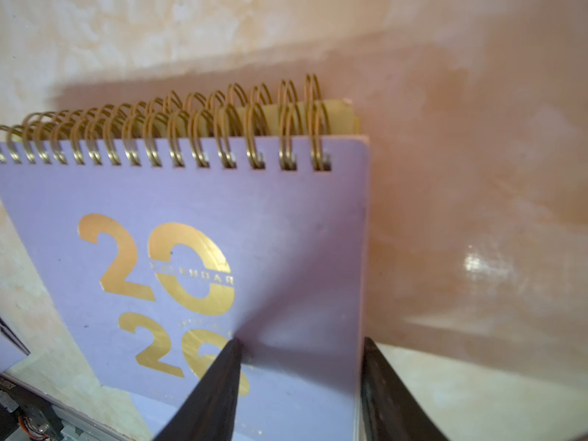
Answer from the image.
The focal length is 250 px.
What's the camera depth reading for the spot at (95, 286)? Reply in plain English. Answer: Approximately 107 millimeters.
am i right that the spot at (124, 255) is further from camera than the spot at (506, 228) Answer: yes
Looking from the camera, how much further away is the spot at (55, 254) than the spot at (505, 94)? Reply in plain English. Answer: by 45 millimeters
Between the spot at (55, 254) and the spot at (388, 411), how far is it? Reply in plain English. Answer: My estimate is 137 millimeters.
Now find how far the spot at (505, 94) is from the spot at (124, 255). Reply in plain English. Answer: roughly 129 millimeters
